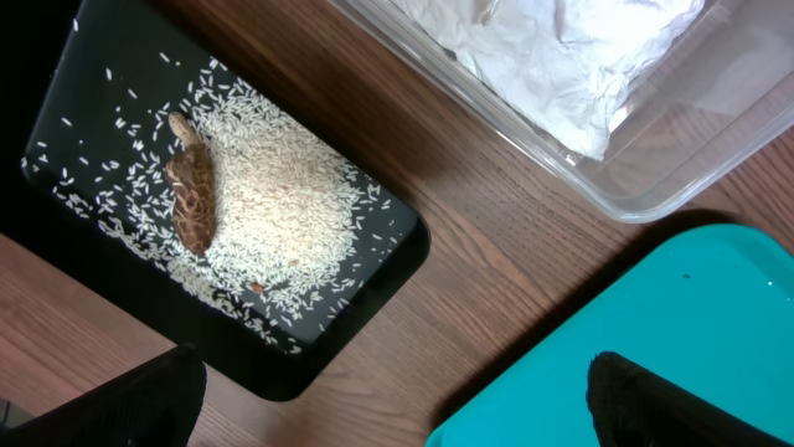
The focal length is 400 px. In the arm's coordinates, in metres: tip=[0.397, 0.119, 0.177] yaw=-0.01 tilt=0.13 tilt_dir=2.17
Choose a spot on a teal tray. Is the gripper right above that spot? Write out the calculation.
Teal tray: pixel (692, 316)
Going straight down, the gripper lands at: (419, 182)
Gap right in the picture ≈ 0.194 m
Gap up in the picture ≈ -0.089 m
Picture right, in the arm's axes = (cos(yaw), sin(yaw)) = (cos(-0.01), sin(-0.01)) = (1.000, -0.010)
Picture up, in the arm's axes = (-sin(yaw), cos(yaw)) = (0.010, 1.000)
Move = gap right · picture right + gap up · picture up = 0.194 · (1.000, -0.010) + (-0.089) · (0.010, 1.000) = (0.193, -0.091) m
New position = tip + move = (0.397, 0.119) + (0.193, -0.091) = (0.590, 0.028) m
Length of the move = √(0.193² + (-0.091)²) = 0.213 m
Lined up (within 0.02 m)? 0.213 ≥ 0.02, so no
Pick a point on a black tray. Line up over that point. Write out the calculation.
Black tray: pixel (119, 39)
Going straight down, the gripper lands at: (419, 182)
Gap right in the picture ≈ -0.187 m
Gap up in the picture ≈ 0.086 m
Picture right, in the arm's axes = (cos(yaw), sin(yaw)) = (cos(-0.01), sin(-0.01)) = (1.000, -0.010)
Picture up, in the arm's axes = (-sin(yaw), cos(yaw)) = (0.010, 1.000)
Move = gap right · picture right + gap up · picture up = -0.187 · (1.000, -0.010) + 0.086 · (0.010, 1.000) = (-0.186, 0.088) m
New position = tip + move = (0.397, 0.119) + (-0.186, 0.088) = (0.211, 0.207) m
Length of the move = √((-0.186)² + 0.088²) = 0.206 m
Lined up already (within 0.02 m)? 0.206 ≥ 0.02, so no
